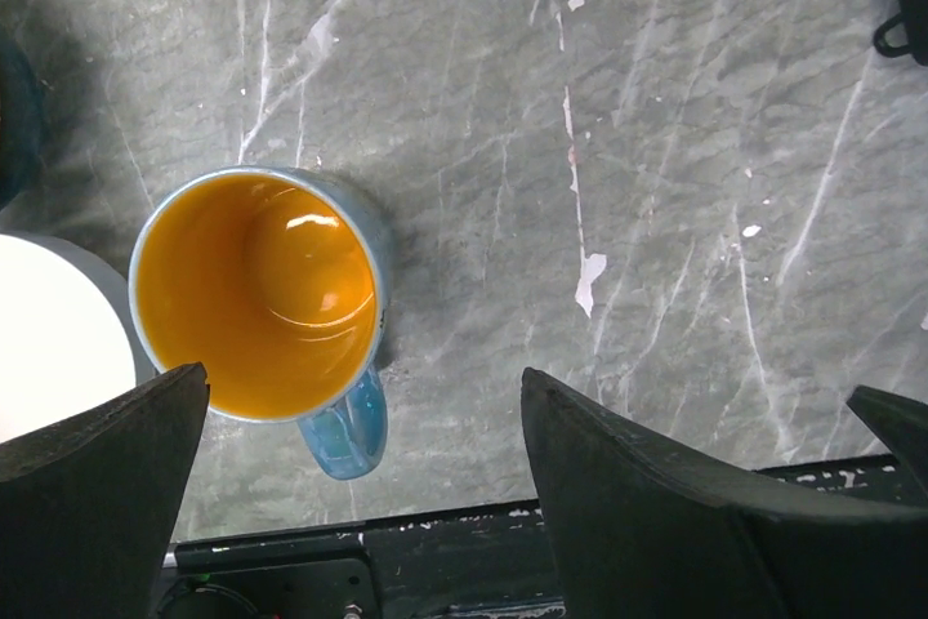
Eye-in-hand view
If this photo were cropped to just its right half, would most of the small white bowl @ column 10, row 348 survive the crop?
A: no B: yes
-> A
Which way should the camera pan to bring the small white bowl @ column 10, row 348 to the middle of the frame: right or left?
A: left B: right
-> A
